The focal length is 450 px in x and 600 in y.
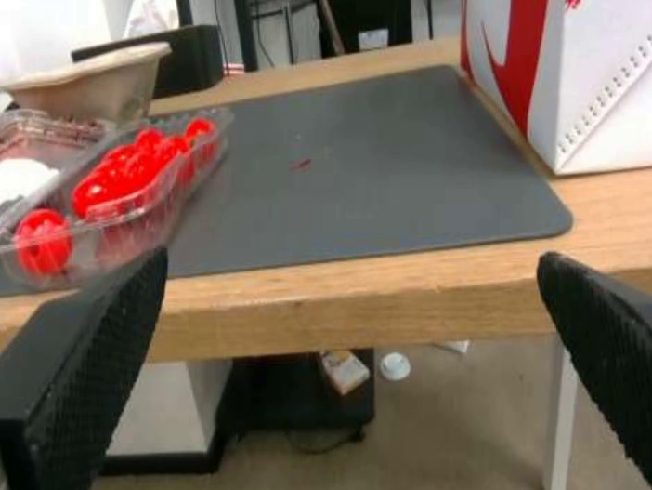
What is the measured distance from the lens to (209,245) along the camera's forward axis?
0.841 feet

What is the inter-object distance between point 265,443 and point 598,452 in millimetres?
811

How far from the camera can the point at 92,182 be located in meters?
0.294

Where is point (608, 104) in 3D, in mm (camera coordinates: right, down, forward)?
(146, -55, 235)

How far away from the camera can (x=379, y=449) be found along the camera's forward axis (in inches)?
44.89

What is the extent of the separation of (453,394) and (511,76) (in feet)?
3.442

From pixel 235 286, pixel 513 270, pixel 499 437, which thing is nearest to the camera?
pixel 513 270

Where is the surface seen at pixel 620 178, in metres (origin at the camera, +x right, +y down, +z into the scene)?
(0.154, -0.026, 0.238)

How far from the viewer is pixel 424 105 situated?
416mm

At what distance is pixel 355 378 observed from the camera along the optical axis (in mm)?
1213

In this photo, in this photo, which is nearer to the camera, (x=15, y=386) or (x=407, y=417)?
(x=15, y=386)

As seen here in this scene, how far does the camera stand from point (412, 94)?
459mm

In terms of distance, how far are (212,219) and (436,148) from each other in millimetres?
159

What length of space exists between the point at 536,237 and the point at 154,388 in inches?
43.14

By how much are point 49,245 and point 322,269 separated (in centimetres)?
14.6

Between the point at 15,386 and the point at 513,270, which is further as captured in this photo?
the point at 513,270

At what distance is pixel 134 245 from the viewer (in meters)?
0.233

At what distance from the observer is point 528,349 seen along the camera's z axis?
4.423 ft

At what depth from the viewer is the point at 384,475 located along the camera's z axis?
1085 mm

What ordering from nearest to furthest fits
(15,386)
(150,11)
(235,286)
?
(15,386) → (235,286) → (150,11)

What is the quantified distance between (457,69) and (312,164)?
272 mm

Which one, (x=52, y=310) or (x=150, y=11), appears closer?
(x=52, y=310)

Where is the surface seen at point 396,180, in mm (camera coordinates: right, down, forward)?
(44, -30, 284)
